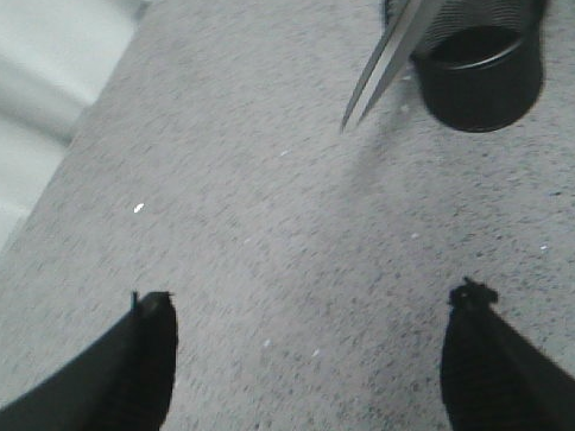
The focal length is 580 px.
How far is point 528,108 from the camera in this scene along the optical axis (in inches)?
14.64

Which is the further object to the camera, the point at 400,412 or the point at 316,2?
the point at 316,2

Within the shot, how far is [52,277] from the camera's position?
487mm

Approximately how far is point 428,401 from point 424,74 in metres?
0.194

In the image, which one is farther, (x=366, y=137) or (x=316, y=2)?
(x=316, y=2)

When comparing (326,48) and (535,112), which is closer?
(535,112)

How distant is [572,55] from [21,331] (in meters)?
0.455

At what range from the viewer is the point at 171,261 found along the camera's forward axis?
44.9 cm

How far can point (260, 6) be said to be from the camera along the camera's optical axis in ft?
1.607

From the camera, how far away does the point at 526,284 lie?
1.150 ft

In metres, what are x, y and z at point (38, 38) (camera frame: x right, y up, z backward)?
(-0.188, 0.134, -0.447)

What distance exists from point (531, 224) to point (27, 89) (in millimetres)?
390

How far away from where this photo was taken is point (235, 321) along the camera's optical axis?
41.6 cm

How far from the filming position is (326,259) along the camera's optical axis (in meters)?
0.403

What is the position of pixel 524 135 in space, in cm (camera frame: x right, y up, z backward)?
(15.4, 5.2, -37.5)

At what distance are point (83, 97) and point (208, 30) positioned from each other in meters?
0.122

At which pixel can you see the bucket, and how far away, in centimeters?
(480, 87), 32.3 centimeters

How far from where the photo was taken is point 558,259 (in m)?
0.347
